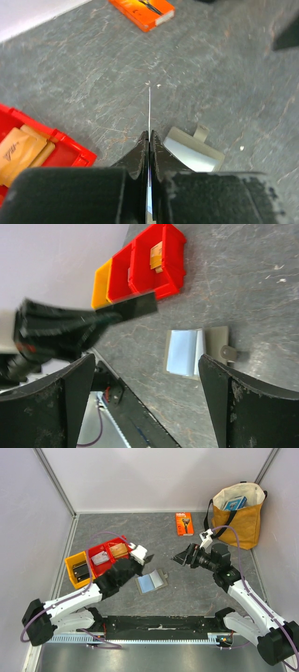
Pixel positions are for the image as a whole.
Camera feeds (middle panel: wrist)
What is the distance between the camera and the dark card located at (135, 306)?
(A) 0.099m
(B) 0.061m
(C) 0.161m
(D) 0.261m
=> D
What's the depth of pixel (29, 263) in this frame?
(A) 0.631m
(B) 1.155m
(C) 0.344m
=> A
distance from camera to pixel (240, 267)?
(A) 0.157m
(B) 0.337m
(C) 0.034m
(D) 0.073m
=> B
What's the depth of pixel (226, 296) in this frame?
(A) 0.348m
(B) 0.187m
(C) 0.100m
(D) 0.054m
=> A
the depth at pixel (252, 274)?
(A) 0.318m
(B) 0.166m
=> A
